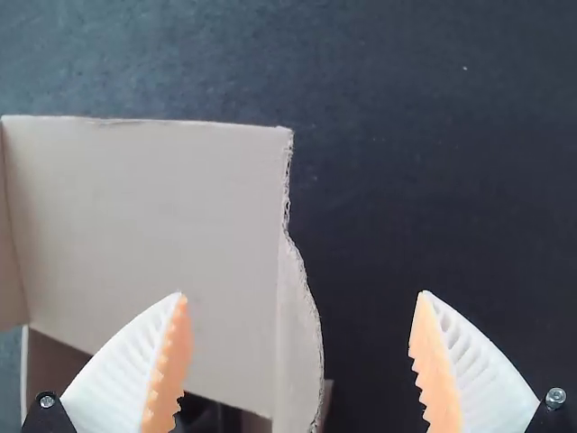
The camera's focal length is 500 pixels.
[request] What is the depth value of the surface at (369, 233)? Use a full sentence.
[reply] The estimated depth of the surface at (369, 233) from the camera is 29.5 cm.
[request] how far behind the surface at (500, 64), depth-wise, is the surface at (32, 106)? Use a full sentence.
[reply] How much farther the surface at (32, 106) is than the surface at (500, 64) from the camera: 10.7 cm.
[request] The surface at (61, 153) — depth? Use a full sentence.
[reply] The distance from the camera to the surface at (61, 153) is 20.3 cm.
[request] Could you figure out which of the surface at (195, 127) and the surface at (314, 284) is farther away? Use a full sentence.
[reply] Depth comparison of the surface at (195, 127) and the surface at (314, 284): the farther is the surface at (314, 284).
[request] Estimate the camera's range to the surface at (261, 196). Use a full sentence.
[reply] The surface at (261, 196) has a depth from the camera of 17.3 cm.
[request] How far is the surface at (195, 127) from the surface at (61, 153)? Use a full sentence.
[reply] The surface at (195, 127) and the surface at (61, 153) are 7.6 cm apart.
